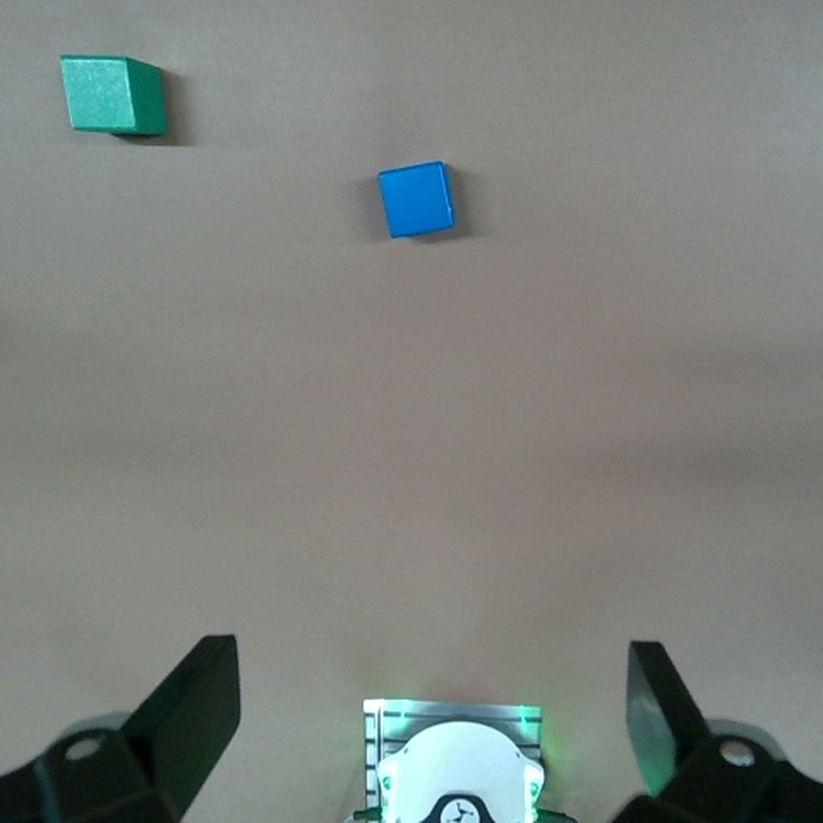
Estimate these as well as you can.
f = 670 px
- Of the blue cube @ (417, 201) and the green cube @ (108, 95), how many sit further left in the photo than the green cube @ (108, 95): none or one?
- None
- Would nudging the green cube @ (108, 95) leftward in the camera's view give it more room from the blue cube @ (417, 201)?
- Yes
